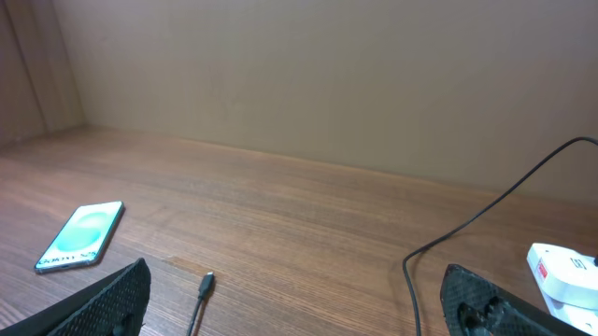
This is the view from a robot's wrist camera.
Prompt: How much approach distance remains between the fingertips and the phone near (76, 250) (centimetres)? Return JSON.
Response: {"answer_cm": 22.9}

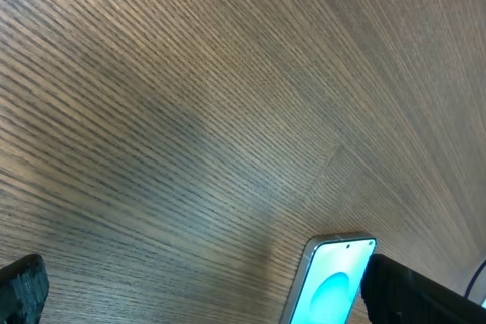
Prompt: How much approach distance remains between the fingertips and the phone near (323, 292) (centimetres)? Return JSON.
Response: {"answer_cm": 8.8}

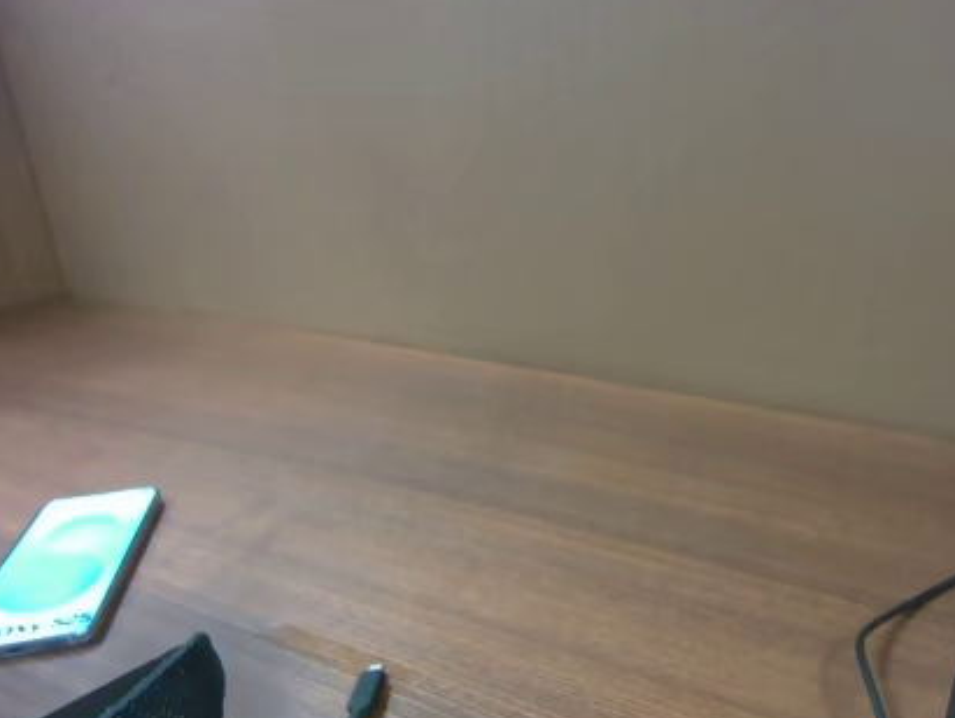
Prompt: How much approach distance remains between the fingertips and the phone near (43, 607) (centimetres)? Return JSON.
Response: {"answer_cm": 23.4}

